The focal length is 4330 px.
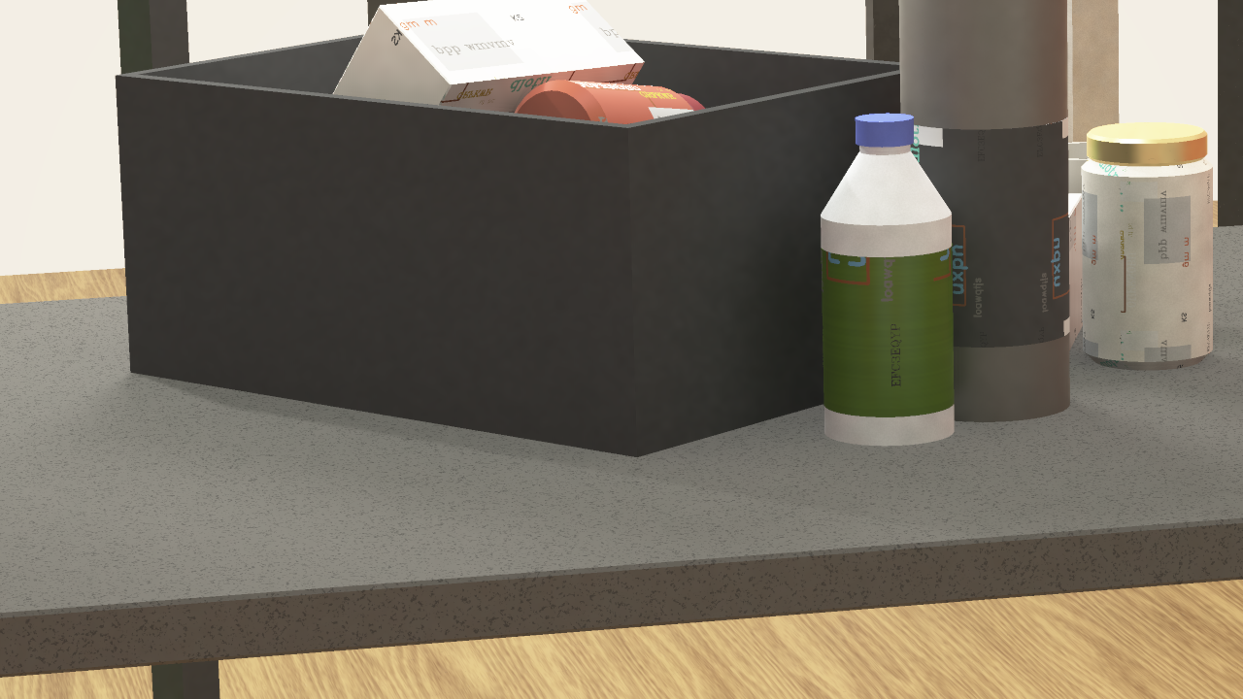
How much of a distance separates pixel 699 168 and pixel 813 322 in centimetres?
13.2

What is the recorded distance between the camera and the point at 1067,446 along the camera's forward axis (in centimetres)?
221.0

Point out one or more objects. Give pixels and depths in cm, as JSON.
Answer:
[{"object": "bottle", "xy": [887, 295], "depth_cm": 220.6}]

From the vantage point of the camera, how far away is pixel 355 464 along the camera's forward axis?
221.4cm

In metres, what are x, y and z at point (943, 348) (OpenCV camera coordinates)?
(0.165, -0.001, 2.225)

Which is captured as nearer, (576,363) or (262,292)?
(576,363)

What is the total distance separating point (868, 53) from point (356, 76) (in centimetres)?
289.4

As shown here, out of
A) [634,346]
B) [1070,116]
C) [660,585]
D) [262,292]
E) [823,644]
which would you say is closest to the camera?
[660,585]

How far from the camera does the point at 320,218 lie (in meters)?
2.334

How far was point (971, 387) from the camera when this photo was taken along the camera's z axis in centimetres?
226.7

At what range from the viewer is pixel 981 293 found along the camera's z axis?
7.401ft

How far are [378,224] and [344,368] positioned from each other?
8.7cm

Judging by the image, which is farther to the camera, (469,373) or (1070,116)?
(1070,116)

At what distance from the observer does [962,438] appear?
2.234 m

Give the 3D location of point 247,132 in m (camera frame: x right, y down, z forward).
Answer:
(-0.204, -0.118, 2.361)

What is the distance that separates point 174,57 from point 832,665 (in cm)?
131.4

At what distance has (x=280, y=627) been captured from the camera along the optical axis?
77.47 inches

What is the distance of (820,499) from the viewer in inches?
83.12
